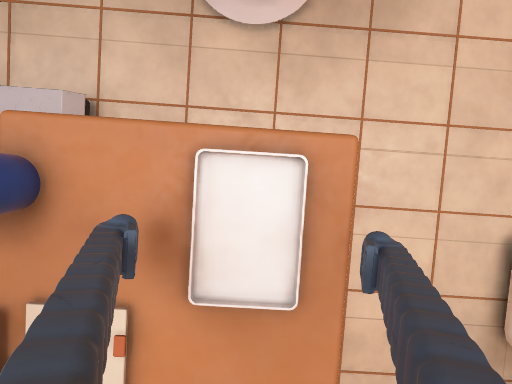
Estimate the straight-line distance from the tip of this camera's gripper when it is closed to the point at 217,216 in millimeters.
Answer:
92

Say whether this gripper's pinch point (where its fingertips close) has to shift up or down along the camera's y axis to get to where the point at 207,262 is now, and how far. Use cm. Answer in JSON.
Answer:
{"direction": "down", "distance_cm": 2.9}

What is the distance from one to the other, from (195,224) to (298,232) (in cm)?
11.4

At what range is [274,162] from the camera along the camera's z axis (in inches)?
14.80

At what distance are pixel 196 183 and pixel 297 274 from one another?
0.147 m

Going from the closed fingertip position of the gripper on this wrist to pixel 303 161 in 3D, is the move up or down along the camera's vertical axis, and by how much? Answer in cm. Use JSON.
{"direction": "up", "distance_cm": 8.3}

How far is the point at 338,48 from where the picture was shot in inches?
45.45

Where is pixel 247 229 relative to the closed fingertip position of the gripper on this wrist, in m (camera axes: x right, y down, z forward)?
(-0.005, -0.008, 0.082)

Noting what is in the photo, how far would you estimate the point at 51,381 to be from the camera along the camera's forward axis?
82 millimetres

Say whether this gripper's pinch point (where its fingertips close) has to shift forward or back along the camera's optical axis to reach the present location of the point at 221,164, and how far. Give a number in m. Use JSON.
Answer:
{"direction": "forward", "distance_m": 0.076}

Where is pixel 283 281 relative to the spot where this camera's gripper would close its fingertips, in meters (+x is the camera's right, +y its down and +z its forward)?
(0.036, 0.051, 0.086)

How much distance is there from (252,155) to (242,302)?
0.163 m

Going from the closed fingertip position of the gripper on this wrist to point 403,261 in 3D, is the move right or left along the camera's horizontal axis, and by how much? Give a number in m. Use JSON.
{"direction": "right", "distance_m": 0.102}

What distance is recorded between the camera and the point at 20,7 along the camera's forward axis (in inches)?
44.45

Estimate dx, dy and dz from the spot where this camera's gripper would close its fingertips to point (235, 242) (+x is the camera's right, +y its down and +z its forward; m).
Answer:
(-0.018, 0.006, 0.082)

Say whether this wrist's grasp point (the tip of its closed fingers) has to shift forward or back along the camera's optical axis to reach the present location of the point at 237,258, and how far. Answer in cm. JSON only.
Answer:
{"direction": "forward", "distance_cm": 8.4}

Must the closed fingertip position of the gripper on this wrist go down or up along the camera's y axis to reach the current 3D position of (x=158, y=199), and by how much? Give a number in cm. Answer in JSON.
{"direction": "up", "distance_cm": 4.2}

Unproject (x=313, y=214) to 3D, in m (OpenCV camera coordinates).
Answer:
(0.065, 0.025, 0.384)

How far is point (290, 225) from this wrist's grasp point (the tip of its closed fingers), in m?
0.094

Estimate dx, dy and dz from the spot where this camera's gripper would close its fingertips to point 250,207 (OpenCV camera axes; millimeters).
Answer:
(-1, -33, 80)
